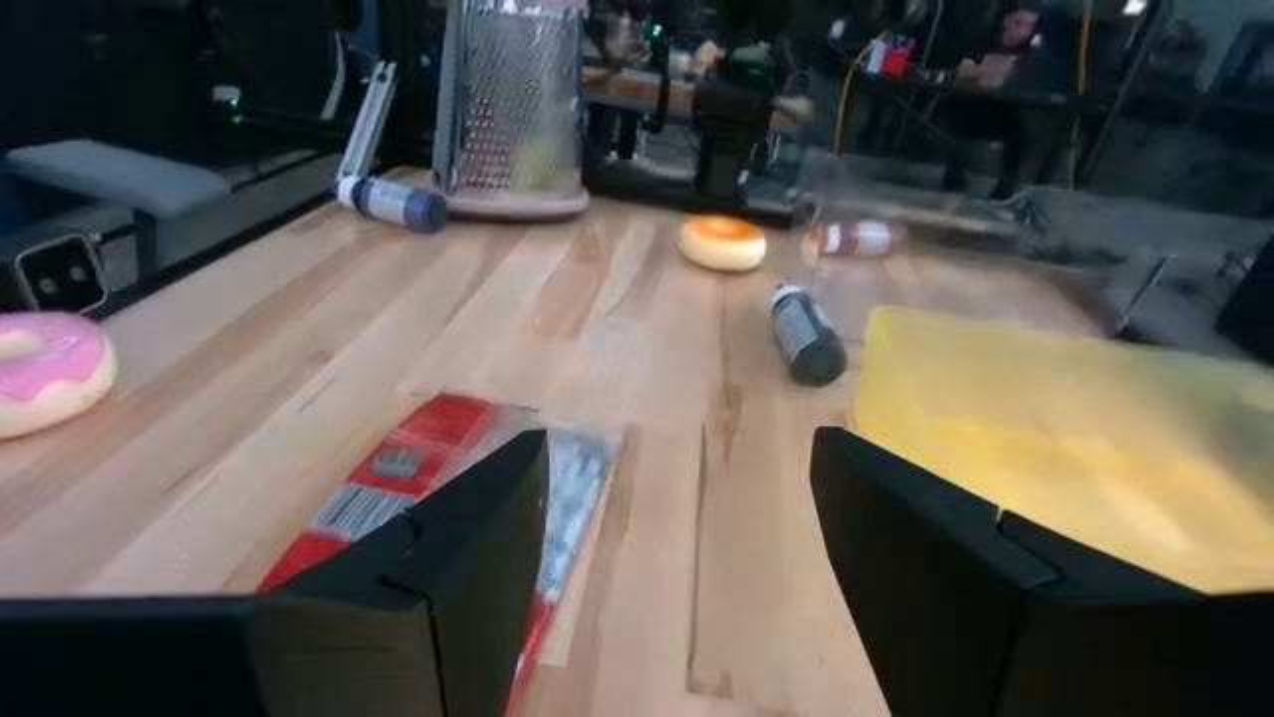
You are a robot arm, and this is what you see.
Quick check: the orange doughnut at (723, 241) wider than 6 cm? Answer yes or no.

yes

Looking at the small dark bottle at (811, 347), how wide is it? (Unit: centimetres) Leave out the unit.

3.2

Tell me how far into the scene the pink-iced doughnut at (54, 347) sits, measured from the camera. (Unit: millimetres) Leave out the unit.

302

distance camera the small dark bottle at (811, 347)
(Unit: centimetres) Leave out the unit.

41.5

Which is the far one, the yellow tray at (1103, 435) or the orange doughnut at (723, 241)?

orange doughnut

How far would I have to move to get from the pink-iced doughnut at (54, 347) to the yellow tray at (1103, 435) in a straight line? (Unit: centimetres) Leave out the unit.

58.2

